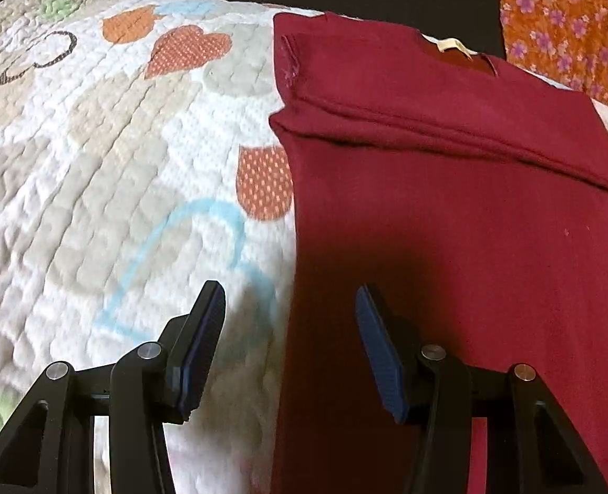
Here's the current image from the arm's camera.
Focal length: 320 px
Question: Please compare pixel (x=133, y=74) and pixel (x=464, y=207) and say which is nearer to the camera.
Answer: Pixel (x=464, y=207)

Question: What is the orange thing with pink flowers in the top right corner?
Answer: It is a piece of floral-patterned cloth.

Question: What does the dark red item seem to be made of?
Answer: Soft fabric

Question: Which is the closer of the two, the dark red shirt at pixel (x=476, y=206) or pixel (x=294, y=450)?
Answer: Pixel (x=294, y=450)

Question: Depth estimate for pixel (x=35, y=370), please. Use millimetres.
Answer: About 115 mm

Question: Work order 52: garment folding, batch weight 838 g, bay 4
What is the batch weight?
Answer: 838 g

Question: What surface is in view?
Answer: A bed-like surface with a quilted cover

